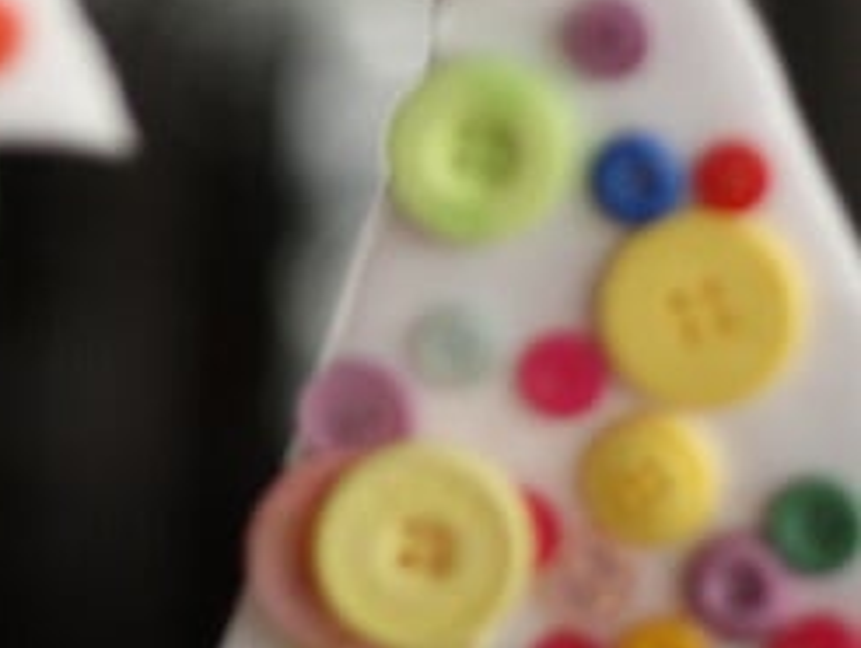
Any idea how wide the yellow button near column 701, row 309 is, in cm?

About 2.1cm.

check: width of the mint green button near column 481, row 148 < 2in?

Yes.

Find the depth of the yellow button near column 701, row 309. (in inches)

About 16.3in.

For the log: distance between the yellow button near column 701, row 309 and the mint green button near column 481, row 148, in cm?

About 2.8cm.

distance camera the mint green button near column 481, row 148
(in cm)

About 41.4cm.

